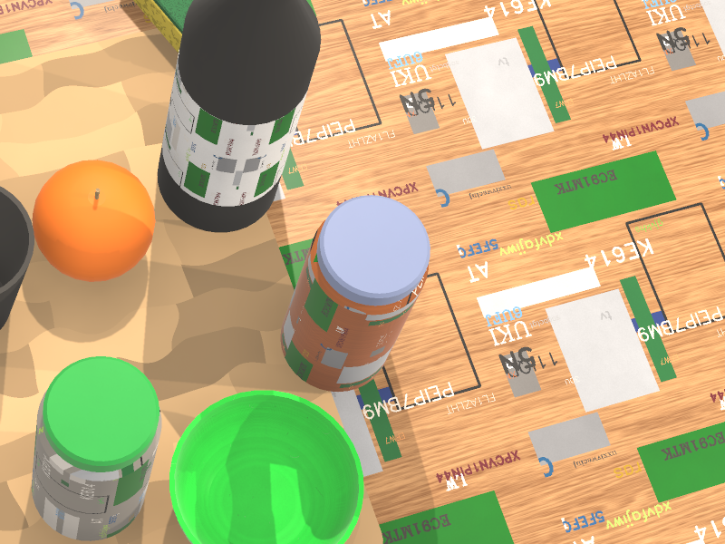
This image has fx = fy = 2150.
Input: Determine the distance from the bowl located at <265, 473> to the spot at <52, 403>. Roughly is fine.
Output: 19 centimetres
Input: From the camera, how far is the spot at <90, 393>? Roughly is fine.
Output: 113 centimetres
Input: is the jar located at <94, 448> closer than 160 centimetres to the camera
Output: yes
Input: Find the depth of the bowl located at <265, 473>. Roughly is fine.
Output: 128 centimetres
